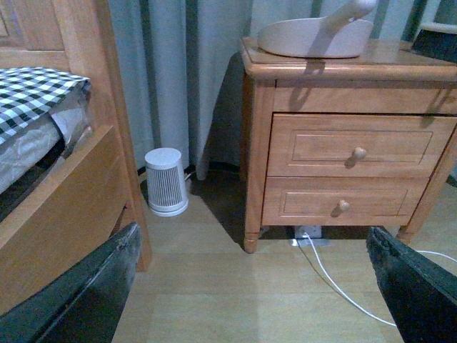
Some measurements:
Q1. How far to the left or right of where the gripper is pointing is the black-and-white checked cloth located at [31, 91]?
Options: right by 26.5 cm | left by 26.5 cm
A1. left by 26.5 cm

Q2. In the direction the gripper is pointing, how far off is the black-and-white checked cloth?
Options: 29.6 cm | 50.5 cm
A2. 29.6 cm

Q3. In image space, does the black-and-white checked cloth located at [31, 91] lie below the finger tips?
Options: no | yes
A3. no

